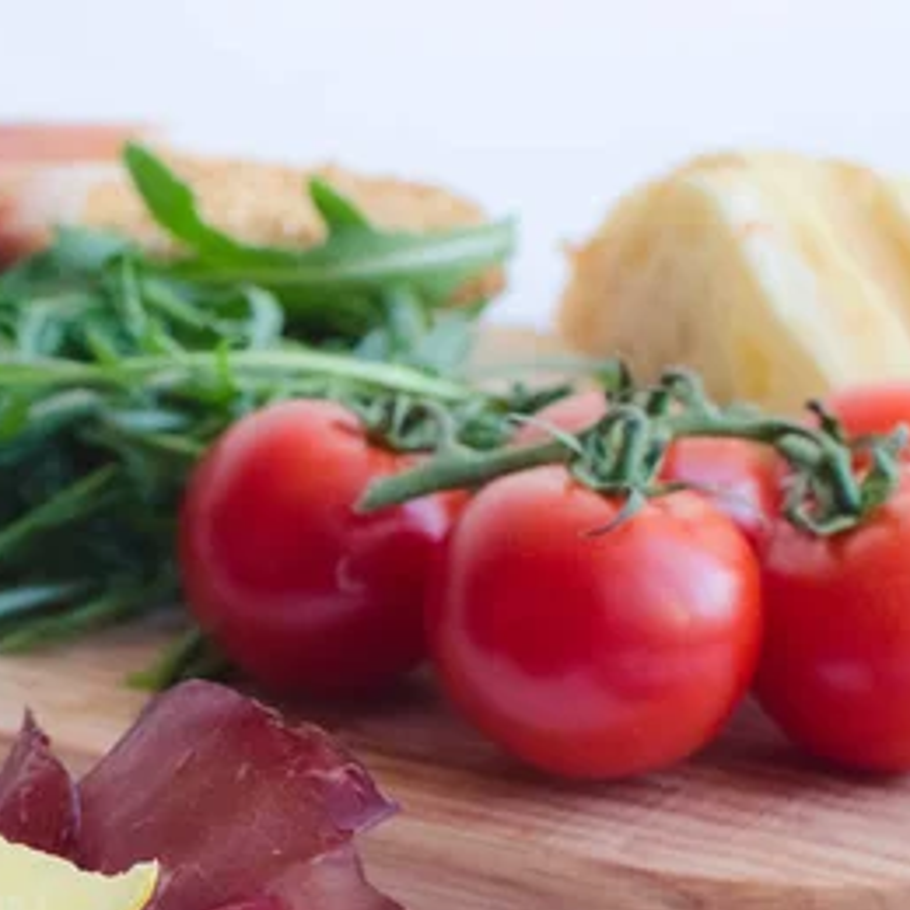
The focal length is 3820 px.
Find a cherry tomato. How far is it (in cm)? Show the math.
Pixel: (593, 624)
Endpoints: (432, 589), (754, 659)
Size in pixels = √((754 − 432)² + (659 − 589)²) = 330 px
True size ≈ 4.3 cm
Depth = focal length × true size ÷ size in pixels = 3820 × 4.3 ÷ 330 = 49.8 cm
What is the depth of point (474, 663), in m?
0.507
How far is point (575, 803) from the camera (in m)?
0.505
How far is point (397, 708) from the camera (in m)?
0.545
